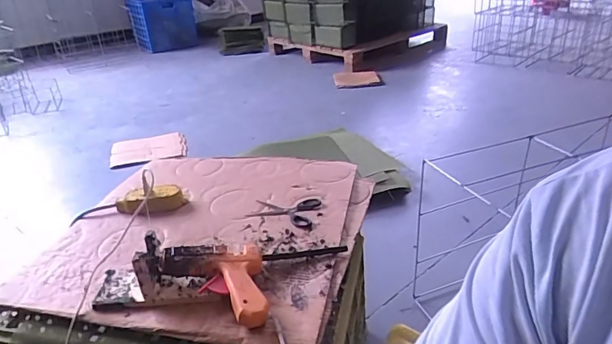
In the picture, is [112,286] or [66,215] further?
[66,215]

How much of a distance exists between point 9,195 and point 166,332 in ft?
4.32

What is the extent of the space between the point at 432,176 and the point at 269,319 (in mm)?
814

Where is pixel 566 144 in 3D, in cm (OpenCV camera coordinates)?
(106.9, -11.4, 182.6)

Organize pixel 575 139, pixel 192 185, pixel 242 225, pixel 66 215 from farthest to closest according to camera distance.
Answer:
pixel 575 139, pixel 66 215, pixel 192 185, pixel 242 225

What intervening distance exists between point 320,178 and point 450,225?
2.094 ft

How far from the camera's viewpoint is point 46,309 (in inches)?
27.67

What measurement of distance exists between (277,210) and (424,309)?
1.529 ft

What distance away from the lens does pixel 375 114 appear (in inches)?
87.98

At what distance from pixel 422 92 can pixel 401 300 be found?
161.2cm

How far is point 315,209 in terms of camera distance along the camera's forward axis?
892mm

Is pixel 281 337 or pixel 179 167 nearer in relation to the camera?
pixel 281 337

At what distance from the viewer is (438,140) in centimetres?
196.1

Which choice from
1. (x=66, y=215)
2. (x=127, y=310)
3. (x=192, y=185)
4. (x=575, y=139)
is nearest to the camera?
(x=127, y=310)

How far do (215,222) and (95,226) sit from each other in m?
0.24

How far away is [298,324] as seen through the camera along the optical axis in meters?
0.63

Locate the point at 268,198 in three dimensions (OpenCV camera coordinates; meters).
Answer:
(-0.078, 0.056, 0.938)

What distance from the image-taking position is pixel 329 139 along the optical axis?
183.3cm

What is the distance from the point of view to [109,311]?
679mm

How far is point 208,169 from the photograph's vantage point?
108.5cm

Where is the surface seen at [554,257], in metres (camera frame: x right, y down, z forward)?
(0.131, 0.045, 0.235)

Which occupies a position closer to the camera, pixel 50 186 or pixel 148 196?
pixel 148 196

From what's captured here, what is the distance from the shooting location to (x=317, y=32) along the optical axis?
112.55 inches
